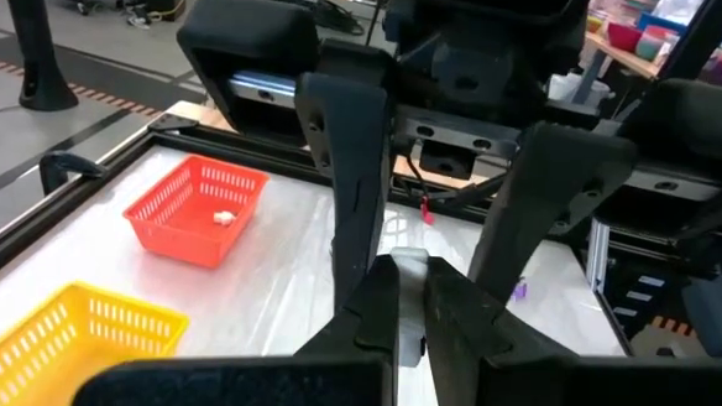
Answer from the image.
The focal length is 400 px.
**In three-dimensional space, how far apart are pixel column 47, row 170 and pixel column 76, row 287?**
26.6 centimeters

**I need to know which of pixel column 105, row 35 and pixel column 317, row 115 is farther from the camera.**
Pixel column 105, row 35

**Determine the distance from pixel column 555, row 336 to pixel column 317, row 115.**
49.8 centimeters

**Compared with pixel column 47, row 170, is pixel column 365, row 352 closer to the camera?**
Yes

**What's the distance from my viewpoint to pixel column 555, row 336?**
49.8 centimeters

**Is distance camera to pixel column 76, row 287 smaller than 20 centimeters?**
No

